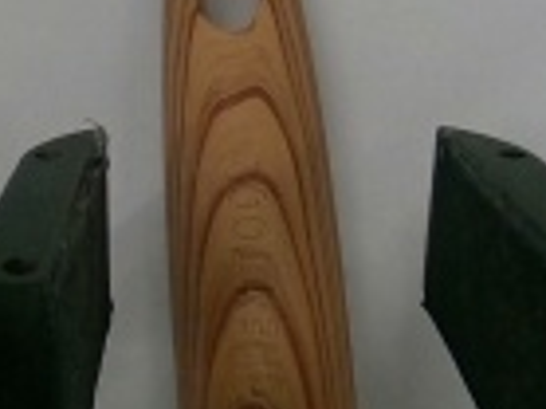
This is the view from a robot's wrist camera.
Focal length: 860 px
Operator: the depth at pixel (316, 163) (cm)? Roughly is fine.
Robot: 11 centimeters
Operator: Which is nearer to us in this shot, pixel (540, 407) or the wooden handle at (253, 269)?
Robot: pixel (540, 407)
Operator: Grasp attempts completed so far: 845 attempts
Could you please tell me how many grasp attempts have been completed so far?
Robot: So far, 845 grasp attempts have been completed.
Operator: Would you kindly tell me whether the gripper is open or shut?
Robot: It is open.
Operator: Report the depth value at pixel (119, 1). In cm, please. Roughly is fine.
Robot: 13 centimeters
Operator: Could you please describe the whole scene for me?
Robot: A brown wooden handle with curved grain, faint stamped lettering and a hole near the top of the view lies against a plain pale grey background. Two dark jaws, one on each side, are positioned around it without touching it.
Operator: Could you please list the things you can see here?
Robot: I can see a wooden handle, two dark gripper jaws and a pale grey background.
Operator: How far does the camera sit from pixel (174, 190) (cm)? Roughly is fine.
Robot: 11 centimeters
